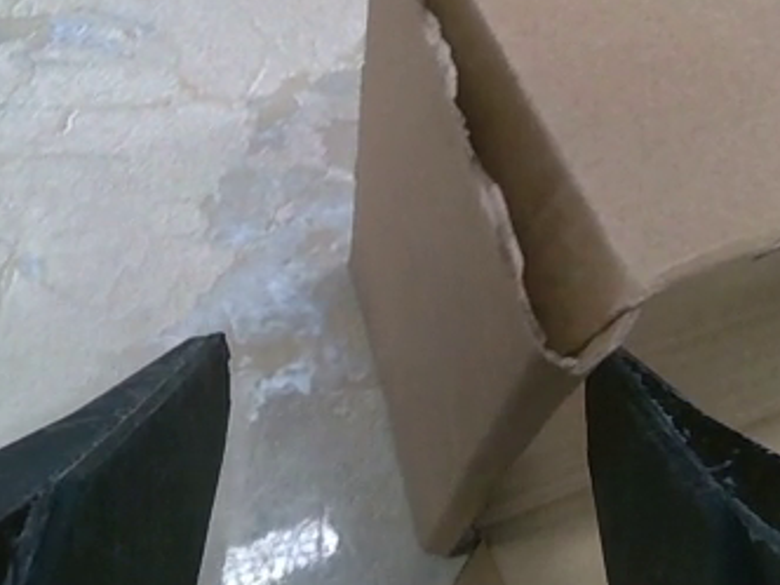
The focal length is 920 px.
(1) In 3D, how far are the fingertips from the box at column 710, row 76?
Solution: 7.4 cm
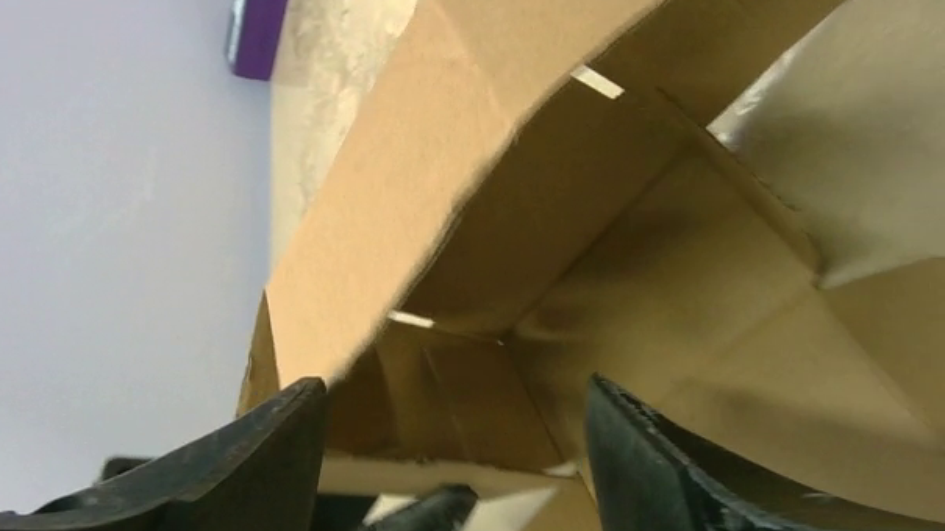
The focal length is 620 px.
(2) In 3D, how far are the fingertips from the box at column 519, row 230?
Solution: 8.3 cm
